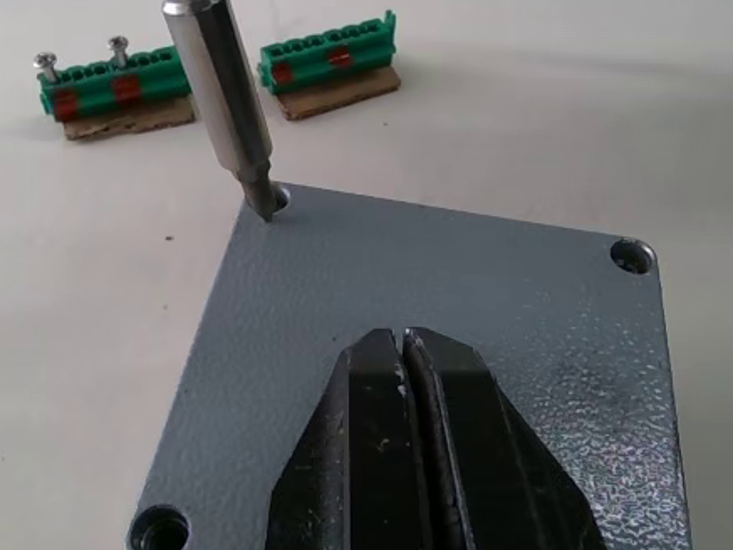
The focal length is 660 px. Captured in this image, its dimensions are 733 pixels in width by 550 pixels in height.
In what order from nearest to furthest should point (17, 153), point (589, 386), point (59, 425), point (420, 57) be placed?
point (589, 386) < point (59, 425) < point (17, 153) < point (420, 57)

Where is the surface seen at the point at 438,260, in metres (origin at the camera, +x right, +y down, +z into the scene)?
(0.013, -0.002, 0.121)

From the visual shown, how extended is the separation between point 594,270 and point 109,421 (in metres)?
0.114

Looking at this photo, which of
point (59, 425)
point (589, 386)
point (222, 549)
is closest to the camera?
point (222, 549)

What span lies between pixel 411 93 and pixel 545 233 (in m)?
0.123

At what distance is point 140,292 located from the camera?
17.8 centimetres

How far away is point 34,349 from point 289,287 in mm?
89

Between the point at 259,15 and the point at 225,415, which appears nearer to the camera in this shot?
the point at 225,415

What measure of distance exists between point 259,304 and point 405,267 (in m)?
0.027

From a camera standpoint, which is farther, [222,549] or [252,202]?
[252,202]

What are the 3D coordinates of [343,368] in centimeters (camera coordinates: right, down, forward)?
(-0.3, 1.3, 9.0)

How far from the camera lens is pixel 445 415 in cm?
7.5

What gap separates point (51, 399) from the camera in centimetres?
15.6

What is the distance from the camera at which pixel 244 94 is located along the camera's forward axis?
107 mm

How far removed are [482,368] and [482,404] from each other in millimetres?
11

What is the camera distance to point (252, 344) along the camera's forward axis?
0.352 feet

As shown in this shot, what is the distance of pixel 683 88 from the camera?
250 mm

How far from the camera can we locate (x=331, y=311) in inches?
4.41

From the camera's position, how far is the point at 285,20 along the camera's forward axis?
255mm

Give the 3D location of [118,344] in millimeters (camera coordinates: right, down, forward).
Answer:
(-64, 18, 167)

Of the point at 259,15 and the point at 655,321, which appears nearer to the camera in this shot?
the point at 655,321

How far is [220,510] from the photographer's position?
9.0 centimetres

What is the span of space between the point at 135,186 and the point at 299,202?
0.317 feet
